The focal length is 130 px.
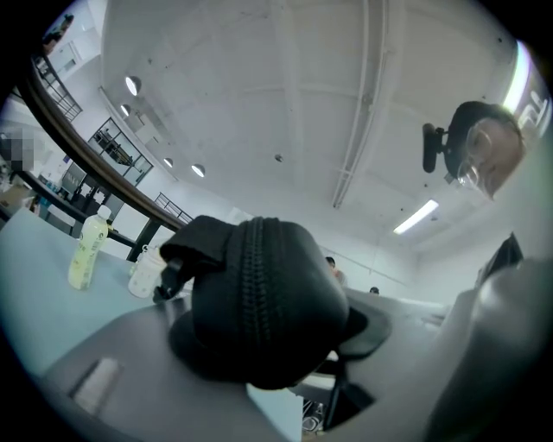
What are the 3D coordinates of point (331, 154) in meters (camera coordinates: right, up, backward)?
(1.152, 1.459, -2.614)

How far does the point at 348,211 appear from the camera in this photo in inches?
143.34

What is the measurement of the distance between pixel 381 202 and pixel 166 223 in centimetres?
381.0

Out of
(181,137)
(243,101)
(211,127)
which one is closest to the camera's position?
(243,101)

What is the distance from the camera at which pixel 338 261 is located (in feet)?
10.272

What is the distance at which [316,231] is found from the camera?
3558 millimetres

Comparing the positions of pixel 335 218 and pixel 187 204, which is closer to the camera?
pixel 335 218

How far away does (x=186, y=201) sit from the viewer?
5177 mm

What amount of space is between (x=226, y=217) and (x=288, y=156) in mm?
2885

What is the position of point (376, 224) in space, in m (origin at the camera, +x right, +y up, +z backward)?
(2.850, -0.116, -3.327)

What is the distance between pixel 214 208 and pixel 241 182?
1440 millimetres

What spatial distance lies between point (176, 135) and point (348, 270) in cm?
794.3

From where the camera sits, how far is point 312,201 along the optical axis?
12.980ft

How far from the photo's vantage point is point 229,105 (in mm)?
2503

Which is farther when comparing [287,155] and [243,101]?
[287,155]

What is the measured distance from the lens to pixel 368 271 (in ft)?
9.438

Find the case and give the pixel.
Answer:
[258,302]

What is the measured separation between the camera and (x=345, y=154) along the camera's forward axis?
7.914ft
